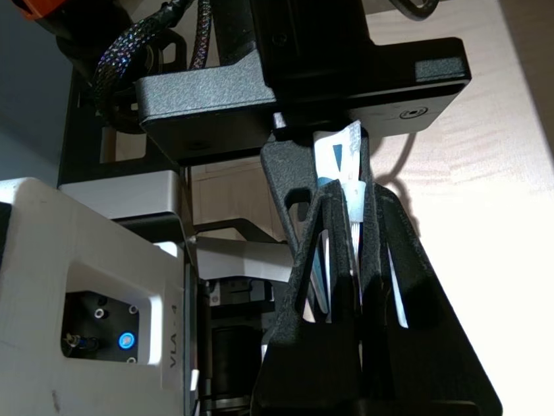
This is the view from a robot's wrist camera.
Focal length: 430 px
Which is farther from the spot the photo was taken from, the surface at column 290, row 118 or the surface at column 268, row 221?
the surface at column 268, row 221
Which object has the greater depth, the surface at column 110, row 312 or the surface at column 64, row 233?
the surface at column 110, row 312
Tell me how far into the scene the pale tabletop @ column 519, row 235 sits, measured from the camera. (Unit: centimetres) Roughly is fine.
about 29 centimeters
